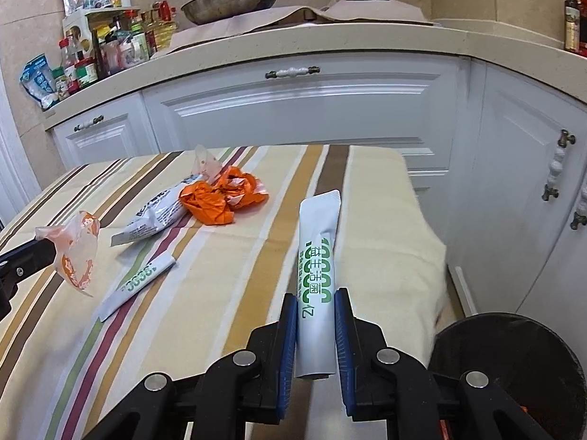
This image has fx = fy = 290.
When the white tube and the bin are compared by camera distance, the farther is the bin.
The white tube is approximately 1.7 cm in width.
